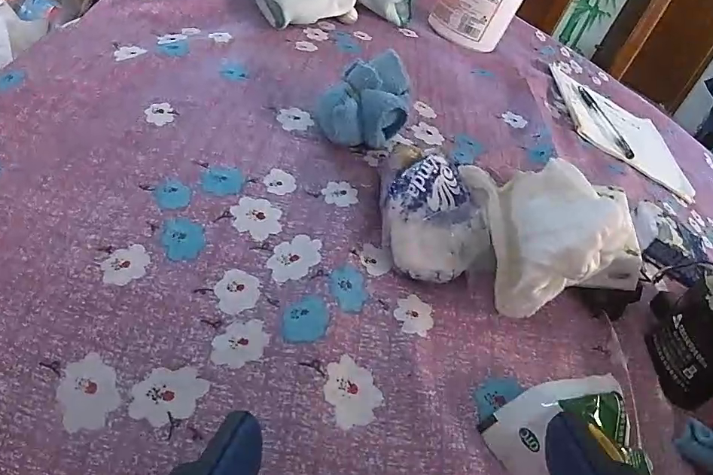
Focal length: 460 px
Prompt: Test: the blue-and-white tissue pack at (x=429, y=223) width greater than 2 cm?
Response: yep

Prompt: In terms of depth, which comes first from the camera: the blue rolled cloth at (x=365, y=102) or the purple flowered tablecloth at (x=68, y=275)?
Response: the purple flowered tablecloth

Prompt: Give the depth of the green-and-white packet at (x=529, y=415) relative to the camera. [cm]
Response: roughly 16.2 cm

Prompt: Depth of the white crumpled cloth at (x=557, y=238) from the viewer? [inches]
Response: roughly 7.3 in

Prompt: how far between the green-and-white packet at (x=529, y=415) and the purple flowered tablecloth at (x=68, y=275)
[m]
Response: roughly 0.179 m

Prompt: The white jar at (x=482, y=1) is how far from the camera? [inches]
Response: roughly 16.4 in

